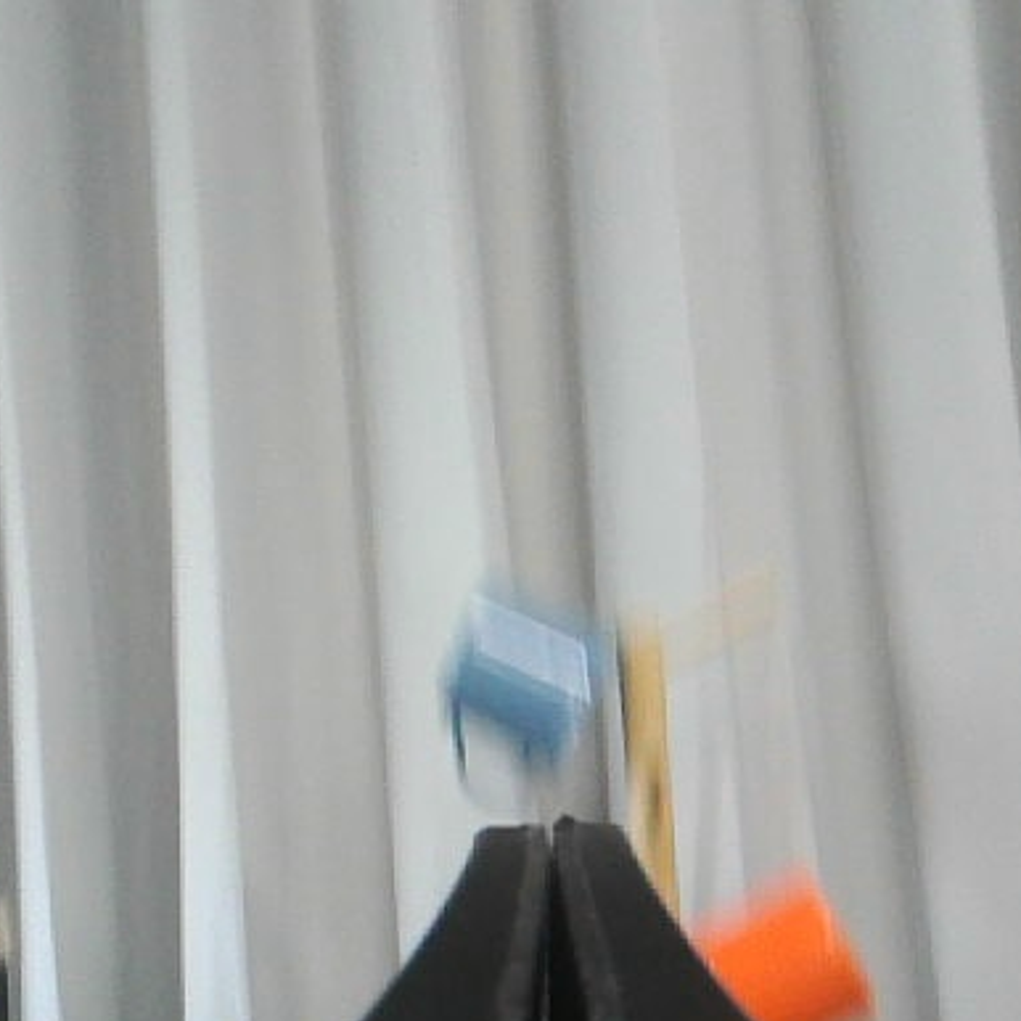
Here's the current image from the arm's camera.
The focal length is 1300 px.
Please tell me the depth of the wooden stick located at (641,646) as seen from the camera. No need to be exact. 24 inches
